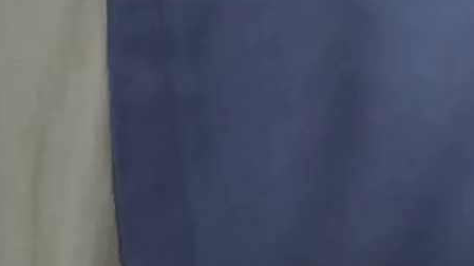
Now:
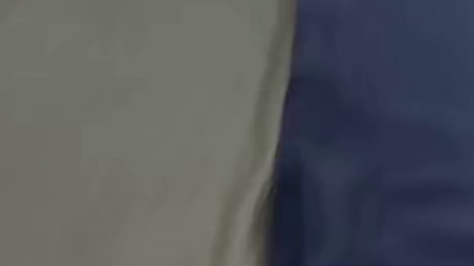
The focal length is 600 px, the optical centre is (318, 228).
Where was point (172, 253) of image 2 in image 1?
[11, 52]
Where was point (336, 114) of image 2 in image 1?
out of view
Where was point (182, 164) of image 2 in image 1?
out of view
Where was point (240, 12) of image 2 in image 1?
out of view
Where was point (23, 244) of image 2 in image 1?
out of view
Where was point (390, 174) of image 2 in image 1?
out of view
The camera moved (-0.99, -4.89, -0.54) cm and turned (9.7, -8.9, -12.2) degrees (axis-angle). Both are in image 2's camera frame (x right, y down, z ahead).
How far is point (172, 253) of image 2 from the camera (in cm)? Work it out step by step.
In image 1: (11, 52)
Lens distortion: too large to triangulate
Depth by eye ≈ 19.1 cm
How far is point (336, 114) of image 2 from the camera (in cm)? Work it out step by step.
In image 1: out of view, so can't triangulate
Depth by eye ≈ 23.1 cm
